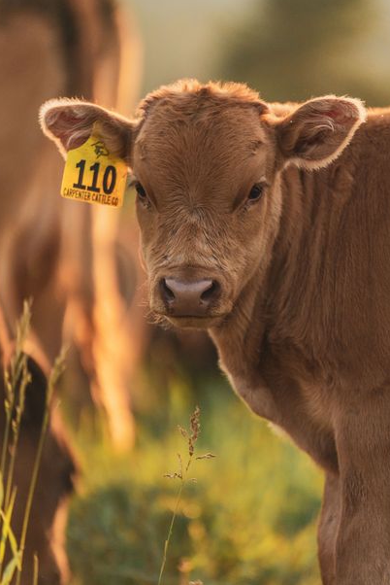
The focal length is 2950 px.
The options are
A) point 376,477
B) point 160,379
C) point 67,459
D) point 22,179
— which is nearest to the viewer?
point 376,477

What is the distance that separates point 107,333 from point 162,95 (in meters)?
11.1

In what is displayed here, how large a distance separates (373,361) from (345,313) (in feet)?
0.91

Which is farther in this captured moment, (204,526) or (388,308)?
(204,526)

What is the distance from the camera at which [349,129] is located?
9.71 metres

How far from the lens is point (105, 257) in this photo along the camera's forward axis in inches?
867

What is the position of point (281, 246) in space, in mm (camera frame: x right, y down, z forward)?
(300, -159, 10203)

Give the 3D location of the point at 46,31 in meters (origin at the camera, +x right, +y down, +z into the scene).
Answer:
(-0.98, -1.71, 19.40)

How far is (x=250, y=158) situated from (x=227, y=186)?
0.17 m

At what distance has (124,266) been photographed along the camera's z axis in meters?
28.1

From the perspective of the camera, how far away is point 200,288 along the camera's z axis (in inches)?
351

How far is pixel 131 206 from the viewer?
37995mm

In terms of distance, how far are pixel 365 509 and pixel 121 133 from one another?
174cm

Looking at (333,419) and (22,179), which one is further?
(22,179)

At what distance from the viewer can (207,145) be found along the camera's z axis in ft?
31.2

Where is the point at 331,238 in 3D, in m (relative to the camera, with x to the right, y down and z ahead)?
(0.46, -0.18, 10.03)

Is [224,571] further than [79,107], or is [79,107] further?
[224,571]

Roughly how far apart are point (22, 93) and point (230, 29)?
171ft

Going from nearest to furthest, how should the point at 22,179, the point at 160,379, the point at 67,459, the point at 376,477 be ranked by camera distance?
the point at 376,477 → the point at 67,459 → the point at 22,179 → the point at 160,379

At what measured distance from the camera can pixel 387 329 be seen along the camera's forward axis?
31.2 feet

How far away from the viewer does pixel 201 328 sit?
9485 millimetres

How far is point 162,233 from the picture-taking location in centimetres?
944

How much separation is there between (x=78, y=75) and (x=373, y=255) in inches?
400
